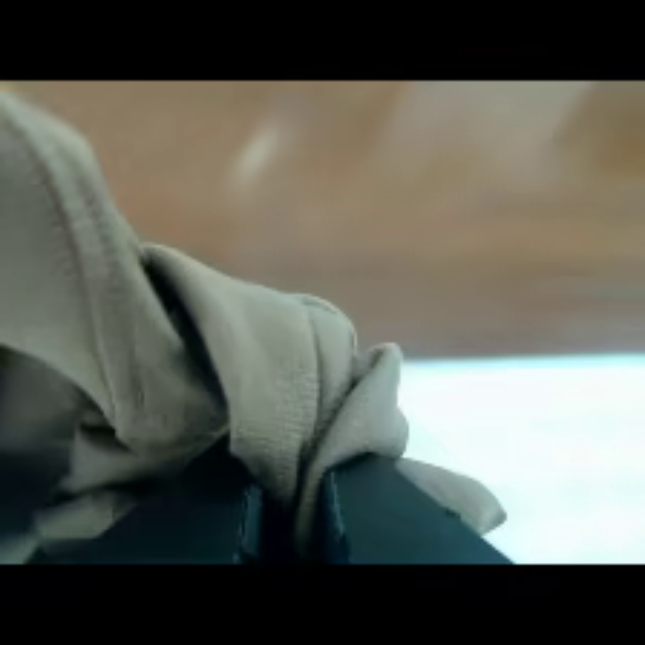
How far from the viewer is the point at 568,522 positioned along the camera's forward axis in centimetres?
71.9

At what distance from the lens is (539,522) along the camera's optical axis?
27.93 inches

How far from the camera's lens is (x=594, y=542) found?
0.714m

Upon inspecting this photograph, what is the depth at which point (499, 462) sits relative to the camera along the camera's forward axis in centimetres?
74.0

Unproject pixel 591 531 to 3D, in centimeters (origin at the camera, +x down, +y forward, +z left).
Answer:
(20.6, 72.0, -30.3)

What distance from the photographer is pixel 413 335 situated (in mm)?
806

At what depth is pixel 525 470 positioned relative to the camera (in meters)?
0.741

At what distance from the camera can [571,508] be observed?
0.730 m

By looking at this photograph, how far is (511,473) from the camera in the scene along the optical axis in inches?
28.91

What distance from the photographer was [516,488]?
2.381ft
